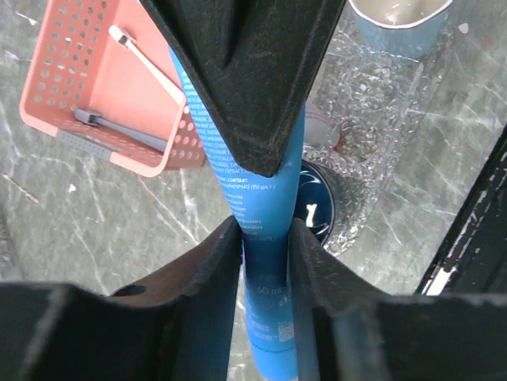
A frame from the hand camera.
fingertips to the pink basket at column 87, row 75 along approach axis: 31.3cm
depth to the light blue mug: 35.6cm
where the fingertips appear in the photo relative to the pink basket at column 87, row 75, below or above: below
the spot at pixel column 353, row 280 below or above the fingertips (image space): below
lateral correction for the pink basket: left
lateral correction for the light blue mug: right
